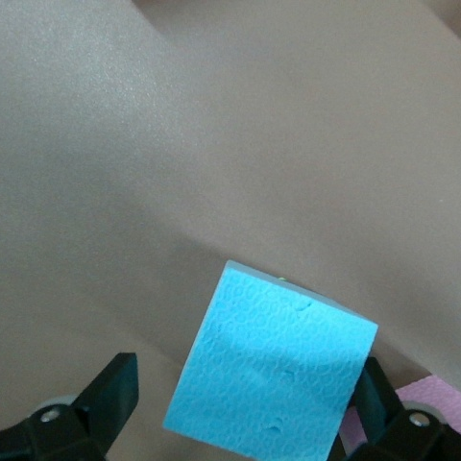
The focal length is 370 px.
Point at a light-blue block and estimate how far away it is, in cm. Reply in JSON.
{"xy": [273, 369], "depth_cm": 12.7}
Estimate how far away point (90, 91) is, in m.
0.18
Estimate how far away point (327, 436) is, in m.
0.13
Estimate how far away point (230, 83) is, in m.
0.19
